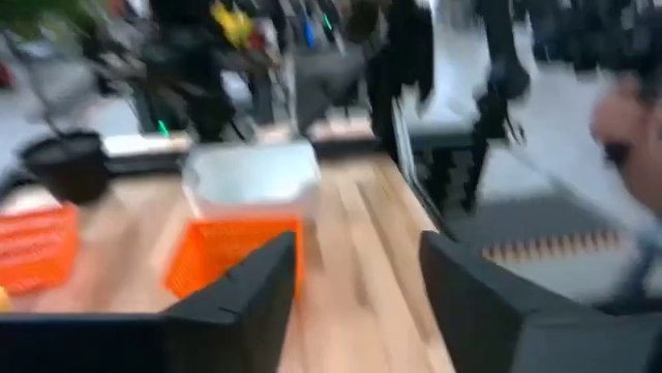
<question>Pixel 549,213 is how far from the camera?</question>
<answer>around 1.946 meters</answer>
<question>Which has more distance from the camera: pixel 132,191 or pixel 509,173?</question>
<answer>pixel 509,173</answer>
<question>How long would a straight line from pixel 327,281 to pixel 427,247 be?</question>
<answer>around 0.356 meters</answer>
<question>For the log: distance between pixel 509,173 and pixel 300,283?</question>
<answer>around 2.299 meters</answer>
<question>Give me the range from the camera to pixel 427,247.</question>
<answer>around 0.095 meters</answer>
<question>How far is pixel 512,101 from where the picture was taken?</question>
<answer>around 0.691 meters</answer>
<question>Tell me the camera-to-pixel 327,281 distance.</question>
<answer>around 0.435 meters</answer>
